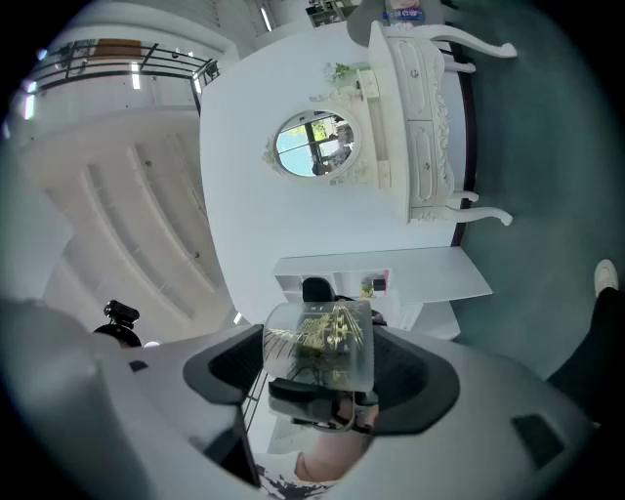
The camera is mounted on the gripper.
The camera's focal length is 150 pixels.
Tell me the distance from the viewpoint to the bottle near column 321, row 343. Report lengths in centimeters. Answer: roughly 8.7 cm
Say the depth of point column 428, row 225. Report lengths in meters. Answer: roughly 1.067 m
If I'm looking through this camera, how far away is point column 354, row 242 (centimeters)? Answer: roughly 133.6 cm
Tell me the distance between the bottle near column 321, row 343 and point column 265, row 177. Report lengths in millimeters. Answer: roughly 1314 mm
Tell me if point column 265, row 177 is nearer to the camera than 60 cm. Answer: nope
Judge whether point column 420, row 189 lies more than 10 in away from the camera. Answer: yep
